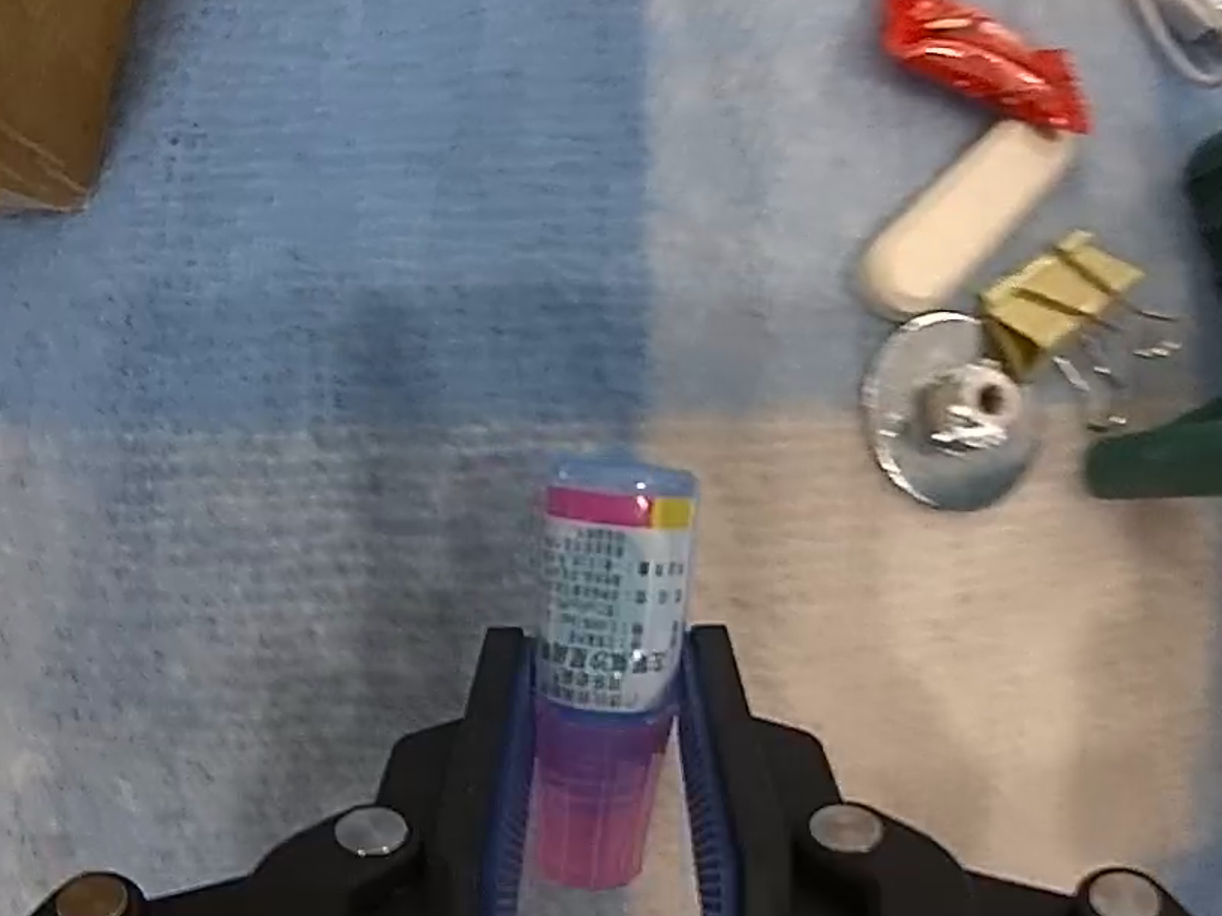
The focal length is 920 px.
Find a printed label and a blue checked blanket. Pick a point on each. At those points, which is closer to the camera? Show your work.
Printed label: at (612, 552), depth ≈ 10.8 cm
Blue checked blanket: at (521, 132), depth ≈ 16.0 cm
Compare the depths: 10.8 < 16.0
Answer: printed label
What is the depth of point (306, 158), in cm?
15.4
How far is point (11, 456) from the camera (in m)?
0.14
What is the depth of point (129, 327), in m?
0.14
